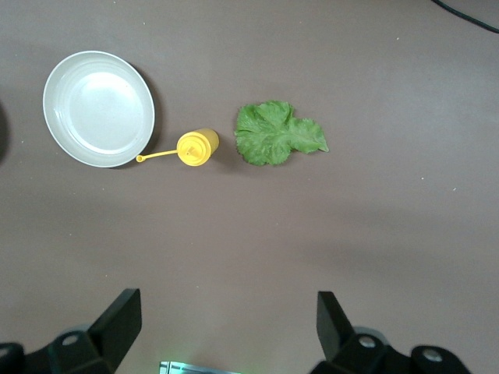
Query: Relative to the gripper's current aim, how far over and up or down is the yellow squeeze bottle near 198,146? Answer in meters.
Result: left 0.058 / up 0.087
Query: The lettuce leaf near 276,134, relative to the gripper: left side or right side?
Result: right
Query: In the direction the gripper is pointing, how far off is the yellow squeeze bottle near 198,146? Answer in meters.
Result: 0.257
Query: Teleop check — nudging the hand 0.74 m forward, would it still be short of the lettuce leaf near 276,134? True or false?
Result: false
